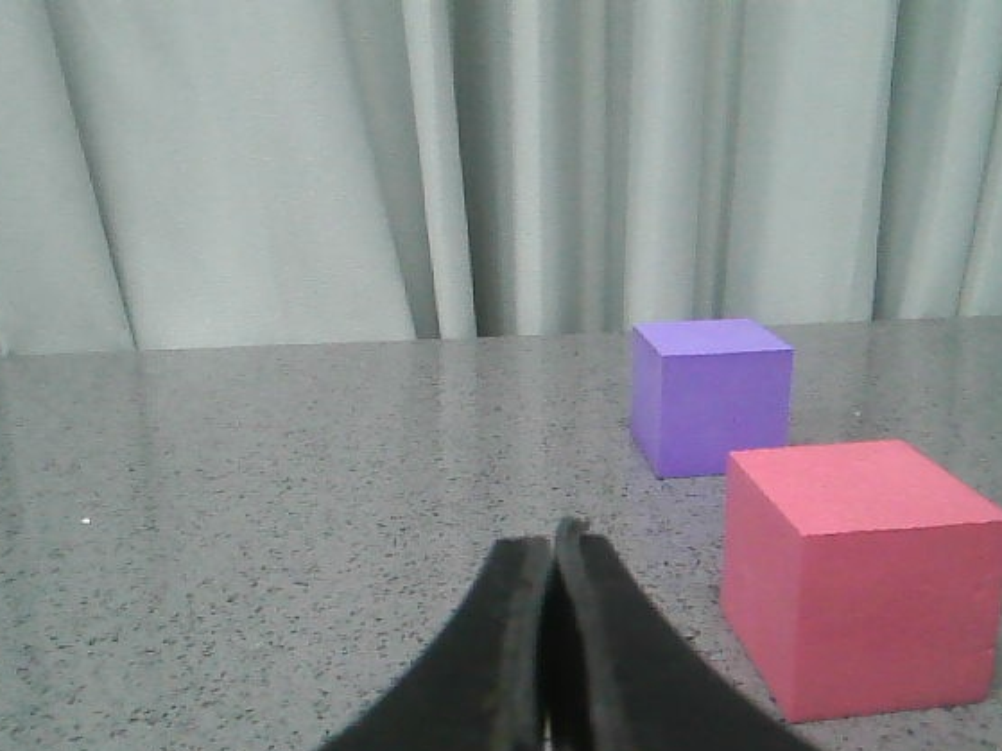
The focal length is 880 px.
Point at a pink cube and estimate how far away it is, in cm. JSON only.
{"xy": [866, 563], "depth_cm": 23.4}
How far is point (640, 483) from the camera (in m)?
0.40
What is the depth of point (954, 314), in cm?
69.5
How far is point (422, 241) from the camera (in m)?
0.64
